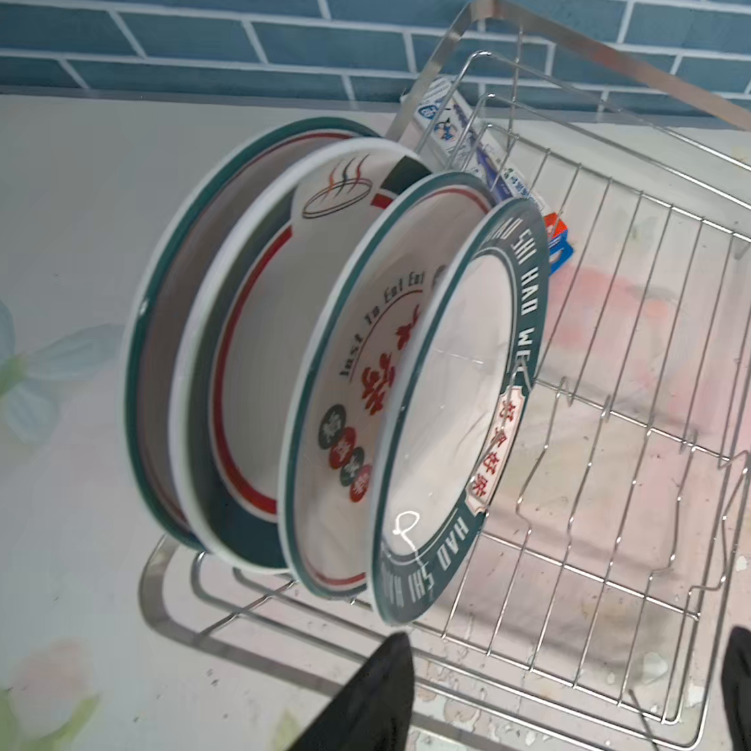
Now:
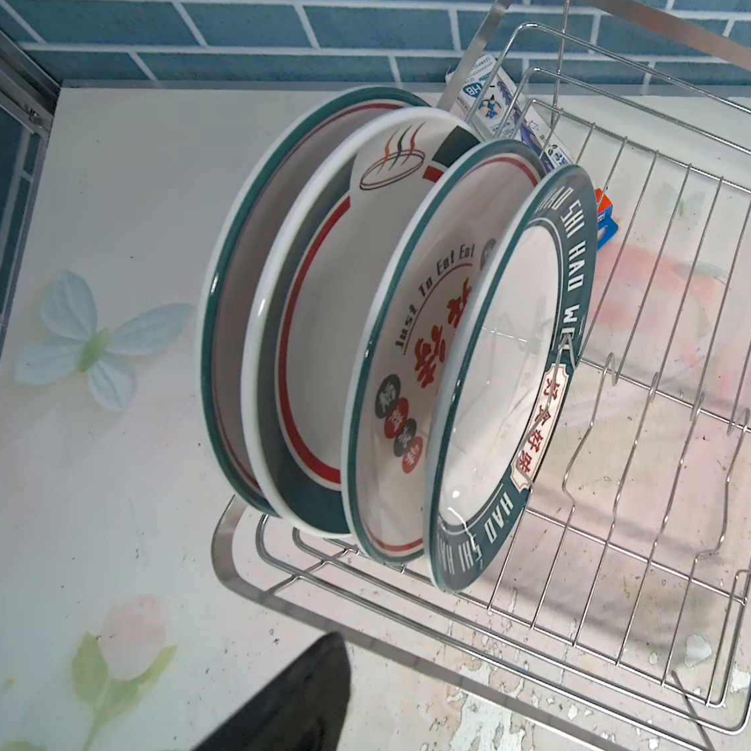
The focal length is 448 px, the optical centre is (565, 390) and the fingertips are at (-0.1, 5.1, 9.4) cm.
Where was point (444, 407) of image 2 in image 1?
[388, 435]
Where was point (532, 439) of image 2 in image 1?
[488, 461]
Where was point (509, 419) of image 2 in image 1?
[464, 442]
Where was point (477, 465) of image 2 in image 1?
[432, 491]
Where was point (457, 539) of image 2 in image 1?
[406, 569]
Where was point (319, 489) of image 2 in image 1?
[255, 521]
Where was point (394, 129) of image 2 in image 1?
[338, 160]
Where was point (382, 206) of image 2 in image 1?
[326, 234]
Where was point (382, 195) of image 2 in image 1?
[327, 223]
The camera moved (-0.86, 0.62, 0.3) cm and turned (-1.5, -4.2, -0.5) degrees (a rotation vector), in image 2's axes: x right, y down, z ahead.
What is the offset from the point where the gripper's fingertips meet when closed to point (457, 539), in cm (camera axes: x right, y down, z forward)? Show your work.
In image 1: (406, 569)
Lens distortion: small
Corrected for the turn = (406, 569) rotated by (1.5, 4.2, 0.5) degrees = (442, 550)
Parallax in x = 442 − 457 = -15 px
Pixels from centre = 442 − 565 = -123 px
Depth = (focal length × move right − pixels from centre × move ahead) / parallax = (448 × (-0.86) − (-123) × 0.3) / (-15) = (-385.28 − (-36.9)) / (-15) = -348.38 / (-15) = 23.2 cm
Right of the camera ≈ -5.6 cm
Down from the camera ≈ 7.2 cm
Offset = (right, down, depth) − fingertips = (-5.6, 7.2, 23.2) − (-0.1, 5.1, 9.4) = (-5.5, 2.1, 13.8) cm
Between the fingers? no
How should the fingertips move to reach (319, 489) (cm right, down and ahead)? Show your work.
In image 1: (255, 521)
Lens distortion: small
Corrected for the turn = (255, 521) rotated by (1.5, 4.2, 0.5) degrees = (302, 500)
Parallax in x = 302 − 319 = -17 px
Pixels from centre = 302 − 565 = -263 px
Depth = (focal length × move right − pixels from centre × move ahead) / parallax = (448 × (-0.86) − (-263) × 0.3) / (-17) = (-385.28 − (-78.9)) / (-17) = -306.38 / (-17) = 18.0 cm
Right of the camera ≈ -9.8 cm
Down from the camera ≈ 3.7 cm
Offset = (right, down, depth) − fingertips = (-9.8, 3.7, 18.0) − (-0.1, 5.1, 9.4) = (-9.7, -1.4, 8.6) cm
Between the fingers? no
